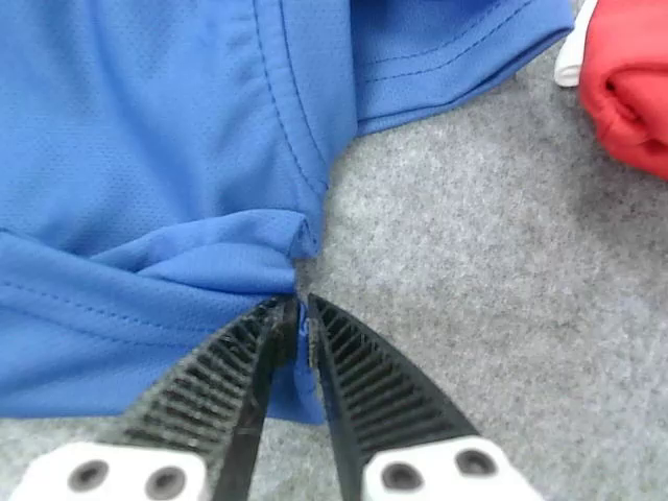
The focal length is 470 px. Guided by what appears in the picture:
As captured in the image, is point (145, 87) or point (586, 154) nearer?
point (145, 87)

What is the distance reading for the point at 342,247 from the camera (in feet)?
0.454

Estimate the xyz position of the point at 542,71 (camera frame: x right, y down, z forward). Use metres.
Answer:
(0.067, -0.054, 0.150)

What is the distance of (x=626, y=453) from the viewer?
14.4cm

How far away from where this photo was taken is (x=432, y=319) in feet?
0.460

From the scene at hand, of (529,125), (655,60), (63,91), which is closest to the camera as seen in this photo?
(655,60)

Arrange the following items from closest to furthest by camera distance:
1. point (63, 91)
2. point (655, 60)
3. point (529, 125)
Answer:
point (655, 60)
point (63, 91)
point (529, 125)

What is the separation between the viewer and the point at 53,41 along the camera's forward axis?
0.119m

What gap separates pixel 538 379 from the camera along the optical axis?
0.468ft

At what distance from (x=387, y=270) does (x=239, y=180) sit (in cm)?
5.1

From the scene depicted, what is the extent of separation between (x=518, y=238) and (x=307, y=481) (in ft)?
0.308

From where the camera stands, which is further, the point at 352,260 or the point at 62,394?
the point at 352,260

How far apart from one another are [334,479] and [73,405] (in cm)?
7.1

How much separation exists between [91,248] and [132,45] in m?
0.052

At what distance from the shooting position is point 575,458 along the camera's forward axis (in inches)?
5.61

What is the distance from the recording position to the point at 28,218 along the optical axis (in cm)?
11.6

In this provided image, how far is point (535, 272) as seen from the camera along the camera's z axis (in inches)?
5.71

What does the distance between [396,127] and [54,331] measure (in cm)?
10.7

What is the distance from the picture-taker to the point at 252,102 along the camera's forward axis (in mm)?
117

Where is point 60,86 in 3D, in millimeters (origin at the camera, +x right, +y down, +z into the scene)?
(-69, -41, 122)

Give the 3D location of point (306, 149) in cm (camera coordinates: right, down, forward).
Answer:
(-0.6, -2.4, 12.0)

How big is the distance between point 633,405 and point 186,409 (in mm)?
135

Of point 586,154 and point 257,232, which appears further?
point 586,154
